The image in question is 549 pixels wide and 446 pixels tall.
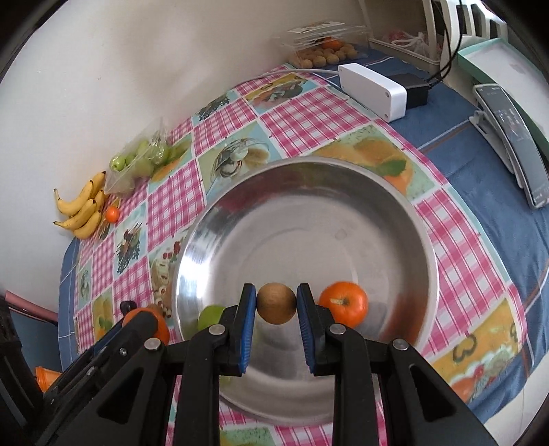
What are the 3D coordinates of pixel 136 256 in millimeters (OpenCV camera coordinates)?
(-225, 34, 293)

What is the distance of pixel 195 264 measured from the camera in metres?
0.211

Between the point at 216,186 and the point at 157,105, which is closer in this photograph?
the point at 216,186

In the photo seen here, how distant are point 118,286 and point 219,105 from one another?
1.359 feet

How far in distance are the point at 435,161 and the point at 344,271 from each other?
16.1cm

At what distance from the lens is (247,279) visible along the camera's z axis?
0.668 ft

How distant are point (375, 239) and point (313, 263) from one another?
0.196ft

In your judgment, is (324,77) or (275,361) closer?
(275,361)

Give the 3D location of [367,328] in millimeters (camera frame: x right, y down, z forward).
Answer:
(75, 74, 145)

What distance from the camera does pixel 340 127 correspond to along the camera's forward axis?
0.767 feet

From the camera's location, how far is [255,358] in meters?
0.170

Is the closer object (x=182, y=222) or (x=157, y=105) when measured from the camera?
(x=182, y=222)

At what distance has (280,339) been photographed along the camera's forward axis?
169 millimetres

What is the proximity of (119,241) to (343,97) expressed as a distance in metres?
0.473

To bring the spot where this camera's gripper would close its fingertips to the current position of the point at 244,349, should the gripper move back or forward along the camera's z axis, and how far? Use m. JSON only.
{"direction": "back", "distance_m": 0.056}

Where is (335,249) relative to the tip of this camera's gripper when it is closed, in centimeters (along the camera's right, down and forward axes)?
(5.4, -2.4, 5.3)

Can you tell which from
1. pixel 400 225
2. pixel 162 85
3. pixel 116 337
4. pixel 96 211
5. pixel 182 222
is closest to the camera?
pixel 116 337

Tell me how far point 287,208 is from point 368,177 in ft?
0.288

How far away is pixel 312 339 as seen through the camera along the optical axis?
74mm

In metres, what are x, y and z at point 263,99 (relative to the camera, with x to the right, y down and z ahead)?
(-0.018, -0.243, 0.319)

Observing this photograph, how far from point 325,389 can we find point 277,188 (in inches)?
7.66

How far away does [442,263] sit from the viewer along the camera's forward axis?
0.137 meters

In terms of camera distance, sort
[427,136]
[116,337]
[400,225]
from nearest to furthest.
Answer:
1. [116,337]
2. [400,225]
3. [427,136]

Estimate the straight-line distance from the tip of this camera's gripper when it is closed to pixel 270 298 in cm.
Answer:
1.1

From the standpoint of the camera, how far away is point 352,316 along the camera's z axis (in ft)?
0.428

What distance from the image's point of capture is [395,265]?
0.150 m

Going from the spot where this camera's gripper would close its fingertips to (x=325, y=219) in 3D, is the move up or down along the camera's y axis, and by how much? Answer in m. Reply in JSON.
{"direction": "up", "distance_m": 0.052}
